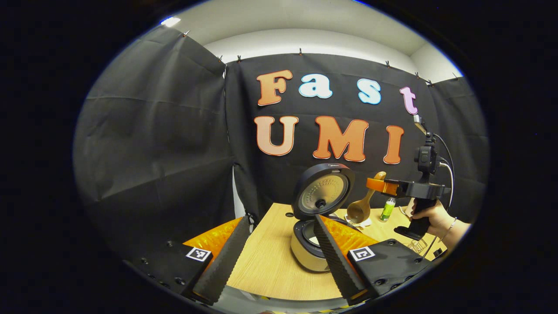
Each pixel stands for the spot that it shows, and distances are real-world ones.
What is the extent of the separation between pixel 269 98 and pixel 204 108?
44.3cm

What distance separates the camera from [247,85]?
0.91 metres

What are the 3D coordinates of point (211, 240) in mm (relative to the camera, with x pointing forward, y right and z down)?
(87, -58, 78)

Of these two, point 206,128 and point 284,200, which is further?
point 284,200

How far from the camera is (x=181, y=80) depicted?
0.51m

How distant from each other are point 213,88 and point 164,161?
0.67 metres

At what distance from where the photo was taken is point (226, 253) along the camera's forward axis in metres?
0.07

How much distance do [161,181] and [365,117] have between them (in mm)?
1207

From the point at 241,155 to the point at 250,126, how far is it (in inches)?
10.19

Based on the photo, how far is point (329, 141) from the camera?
823 millimetres

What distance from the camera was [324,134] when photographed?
0.83 metres

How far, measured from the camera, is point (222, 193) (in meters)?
0.94

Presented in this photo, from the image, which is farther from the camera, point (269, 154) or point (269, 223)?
point (269, 154)

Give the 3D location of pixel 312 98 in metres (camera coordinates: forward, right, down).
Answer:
(0.811, 0.209, -0.444)

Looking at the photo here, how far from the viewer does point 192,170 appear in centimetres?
66.1

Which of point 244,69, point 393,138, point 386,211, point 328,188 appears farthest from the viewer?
point 244,69

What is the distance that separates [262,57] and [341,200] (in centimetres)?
121.2

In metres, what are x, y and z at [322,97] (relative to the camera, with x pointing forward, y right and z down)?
(0.793, 0.273, -0.448)

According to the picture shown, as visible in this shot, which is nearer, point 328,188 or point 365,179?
point 328,188

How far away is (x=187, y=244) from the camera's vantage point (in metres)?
0.07

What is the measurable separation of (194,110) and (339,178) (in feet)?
2.73

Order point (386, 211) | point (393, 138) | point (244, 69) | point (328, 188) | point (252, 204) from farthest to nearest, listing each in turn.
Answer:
point (252, 204), point (244, 69), point (393, 138), point (386, 211), point (328, 188)

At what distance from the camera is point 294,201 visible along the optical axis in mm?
389
